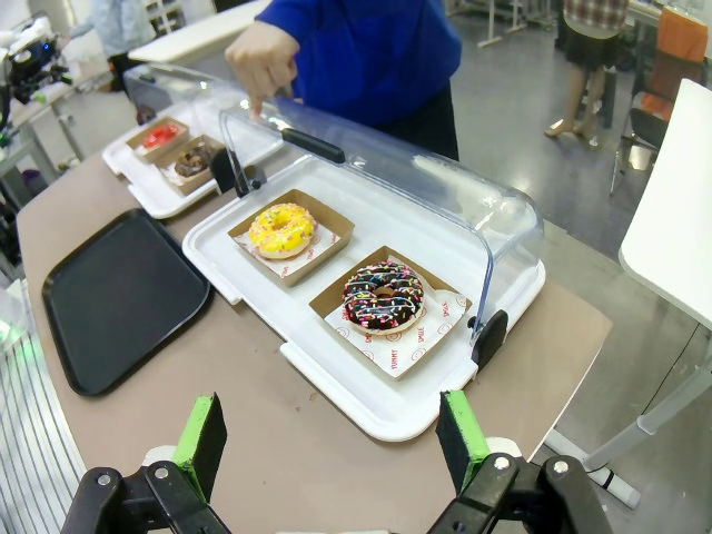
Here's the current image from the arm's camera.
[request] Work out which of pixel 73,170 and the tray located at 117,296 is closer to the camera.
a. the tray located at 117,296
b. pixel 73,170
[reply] a.
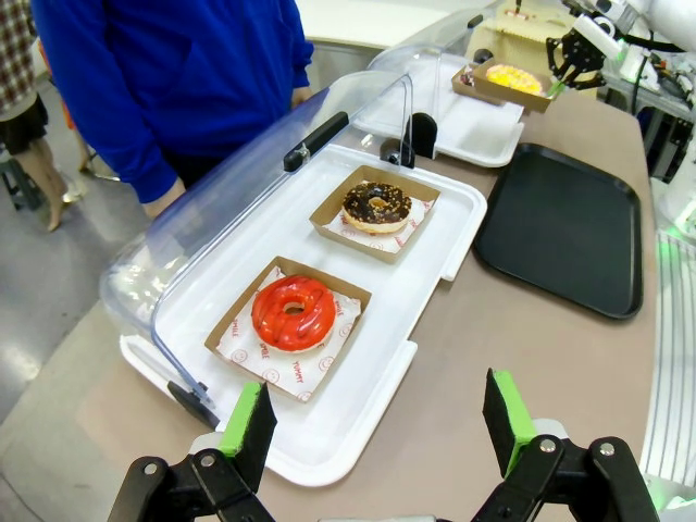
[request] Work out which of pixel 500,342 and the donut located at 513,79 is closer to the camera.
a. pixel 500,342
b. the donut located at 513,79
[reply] a.
